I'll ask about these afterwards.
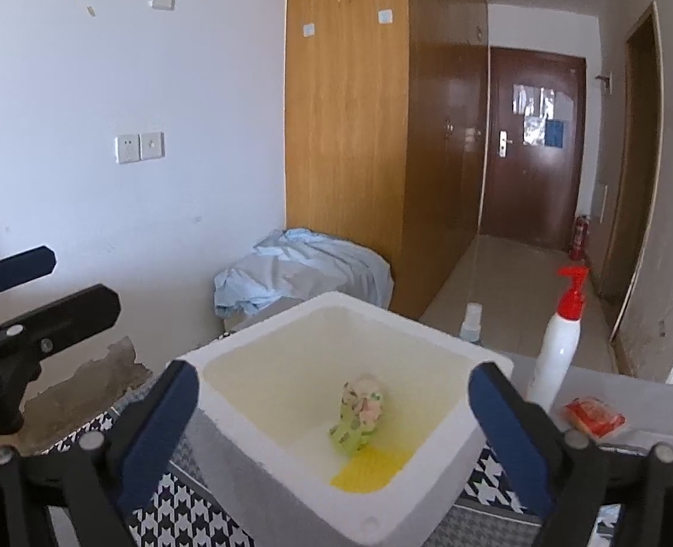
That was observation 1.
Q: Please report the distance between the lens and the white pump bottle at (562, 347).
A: Maybe 30.4 cm.
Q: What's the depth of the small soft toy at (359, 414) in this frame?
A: Around 30.2 cm.
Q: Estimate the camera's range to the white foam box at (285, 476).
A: 14.9 cm, roughly.
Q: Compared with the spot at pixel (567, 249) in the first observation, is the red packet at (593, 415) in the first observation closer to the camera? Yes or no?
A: Yes
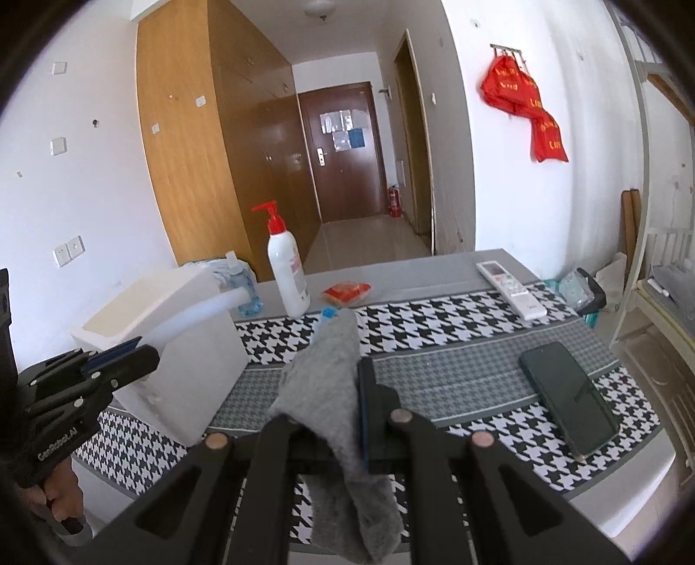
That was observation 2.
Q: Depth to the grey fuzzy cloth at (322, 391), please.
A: 8.4 cm or so.
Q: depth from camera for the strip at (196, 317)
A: Roughly 15.1 cm from the viewpoint.
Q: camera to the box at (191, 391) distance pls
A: It's about 25.6 cm away.
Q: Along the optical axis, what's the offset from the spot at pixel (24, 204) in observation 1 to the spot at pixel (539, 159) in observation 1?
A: The gap is 241.1 cm.
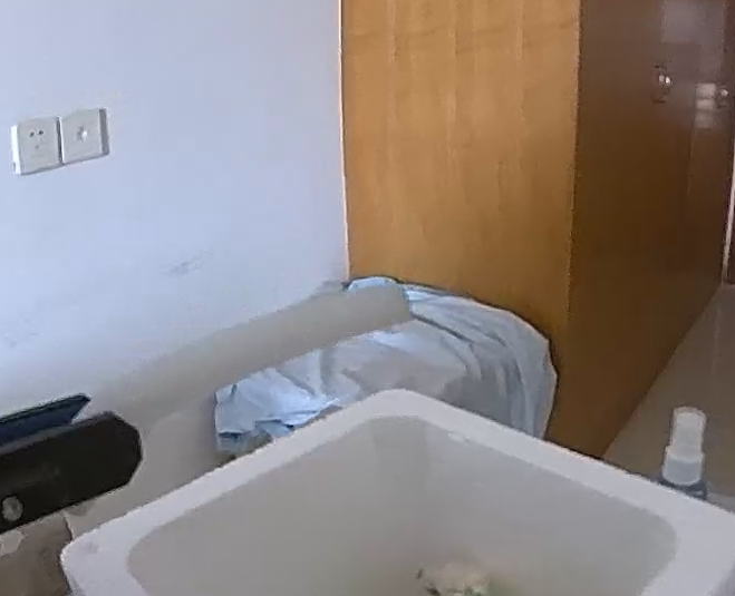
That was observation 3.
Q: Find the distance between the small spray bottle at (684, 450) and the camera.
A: I'd estimate 34.1 cm.
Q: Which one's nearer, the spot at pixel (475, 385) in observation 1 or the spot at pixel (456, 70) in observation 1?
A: Going with the spot at pixel (475, 385) in observation 1.
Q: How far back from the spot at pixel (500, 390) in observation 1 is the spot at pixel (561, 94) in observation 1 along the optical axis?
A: 264.8 cm behind.
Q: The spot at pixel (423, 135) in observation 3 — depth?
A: Depth: 152.6 cm.
